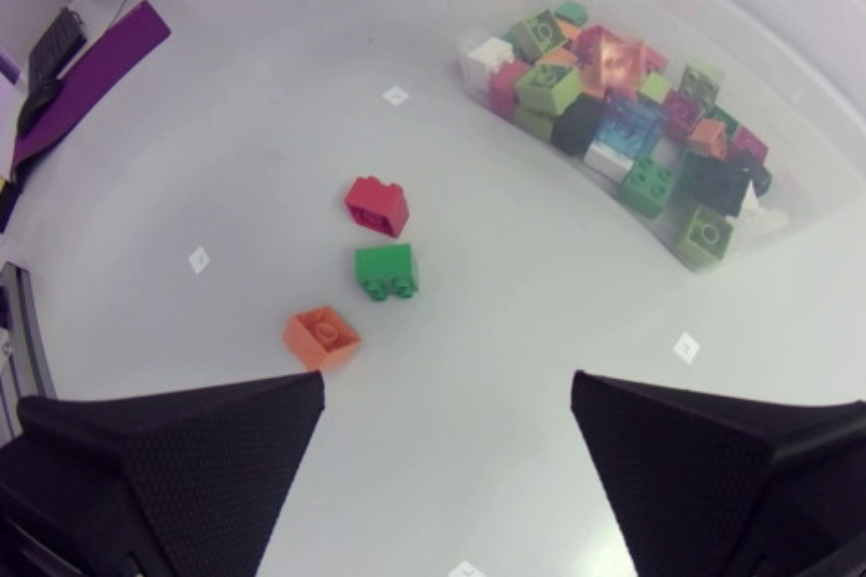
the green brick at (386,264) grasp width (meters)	0.034
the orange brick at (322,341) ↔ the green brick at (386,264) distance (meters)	0.057
